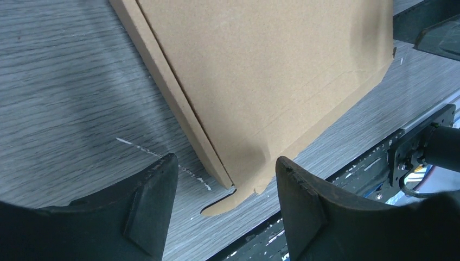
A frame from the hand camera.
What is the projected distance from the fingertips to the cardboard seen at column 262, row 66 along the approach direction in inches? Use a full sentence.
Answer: To be level with the cardboard, the gripper must still advance 1.6 inches.
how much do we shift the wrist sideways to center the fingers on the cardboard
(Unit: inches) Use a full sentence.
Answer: Lining my fingers up with the cardboard takes a sideways move of 0.9 inches right.
